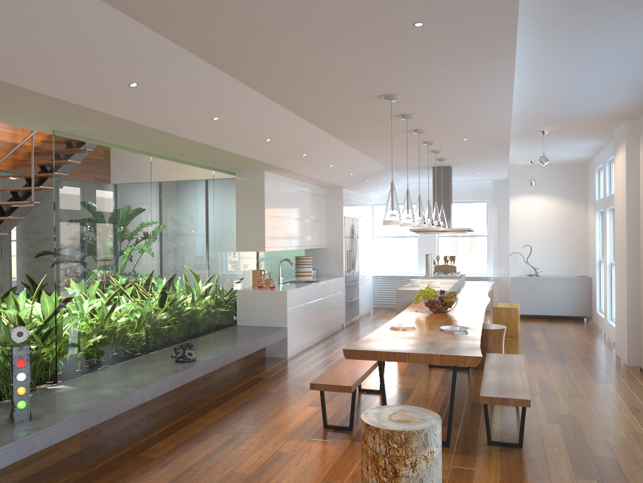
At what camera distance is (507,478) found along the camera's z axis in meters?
3.31

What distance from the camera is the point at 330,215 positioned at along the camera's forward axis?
30.0ft

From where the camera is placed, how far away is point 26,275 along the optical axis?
6347 millimetres

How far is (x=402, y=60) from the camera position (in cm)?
343

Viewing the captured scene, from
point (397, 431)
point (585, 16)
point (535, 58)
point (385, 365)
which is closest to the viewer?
point (397, 431)

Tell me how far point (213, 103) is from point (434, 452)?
2.77 m

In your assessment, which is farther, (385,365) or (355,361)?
(385,365)

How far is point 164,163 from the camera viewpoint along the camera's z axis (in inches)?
216

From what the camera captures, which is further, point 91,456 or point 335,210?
point 335,210

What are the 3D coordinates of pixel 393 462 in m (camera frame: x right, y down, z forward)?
(0.39, 1.19, 3.01)

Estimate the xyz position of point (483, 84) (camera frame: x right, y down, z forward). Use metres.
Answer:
(1.16, -1.12, 3.98)

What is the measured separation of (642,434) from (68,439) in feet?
13.2

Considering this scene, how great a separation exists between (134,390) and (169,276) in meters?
1.75

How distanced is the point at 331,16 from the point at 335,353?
490 centimetres

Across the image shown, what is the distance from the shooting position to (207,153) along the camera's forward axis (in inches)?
211

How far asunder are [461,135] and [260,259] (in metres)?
3.19

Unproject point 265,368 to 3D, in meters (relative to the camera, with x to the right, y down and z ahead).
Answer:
(-0.62, 1.41, 6.21)

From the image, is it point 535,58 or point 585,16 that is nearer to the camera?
point 585,16

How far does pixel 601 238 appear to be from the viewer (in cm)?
894

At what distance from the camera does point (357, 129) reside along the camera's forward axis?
18.4 ft

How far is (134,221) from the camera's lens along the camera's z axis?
5035 mm

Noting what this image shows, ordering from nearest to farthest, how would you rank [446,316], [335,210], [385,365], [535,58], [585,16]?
1. [585,16]
2. [535,58]
3. [446,316]
4. [385,365]
5. [335,210]

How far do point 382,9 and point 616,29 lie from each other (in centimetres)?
173
